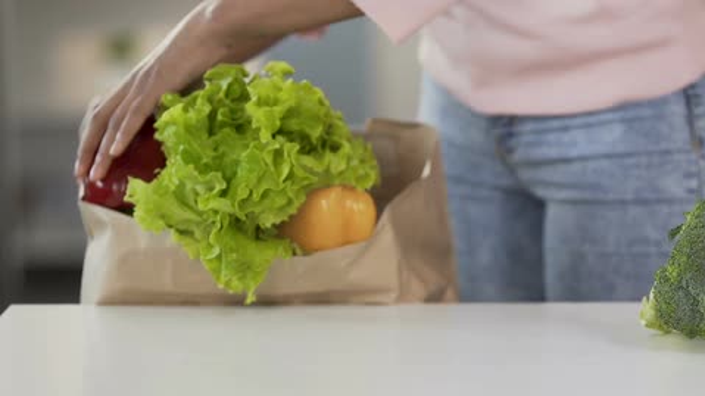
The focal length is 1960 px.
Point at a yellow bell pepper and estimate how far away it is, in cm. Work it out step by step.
Pixel: (331, 220)
Endpoints: (281, 234), (376, 206)
Apparent span = √((376 − 281)² + (234 − 206)²) = 99 px
True span ≈ 9.2 cm
Depth = focal length × true span ÷ apparent span = 1960 × 9.2 ÷ 99 = 182.1 cm
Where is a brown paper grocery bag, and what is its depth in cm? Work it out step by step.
Pixel: (312, 276)
Endpoints: (83, 281), (448, 220)
Apparent span = √((448 − 83)² + (281 − 220)²) = 370 px
True span ≈ 35.2 cm
Depth = focal length × true span ÷ apparent span = 1960 × 35.2 ÷ 370 = 186.5 cm
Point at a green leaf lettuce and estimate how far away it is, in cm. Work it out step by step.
Pixel: (245, 168)
Endpoints: (174, 239), (324, 94)
Apparent span = √((324 − 174)² + (239 − 94)²) = 209 px
True span ≈ 19.1 cm
Depth = focal length × true span ÷ apparent span = 1960 × 19.1 ÷ 209 = 179.1 cm
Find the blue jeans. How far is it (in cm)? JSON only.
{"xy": [590, 184], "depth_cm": 209.6}
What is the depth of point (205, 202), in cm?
176.6
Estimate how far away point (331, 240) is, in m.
1.842
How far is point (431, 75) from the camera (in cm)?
222.5
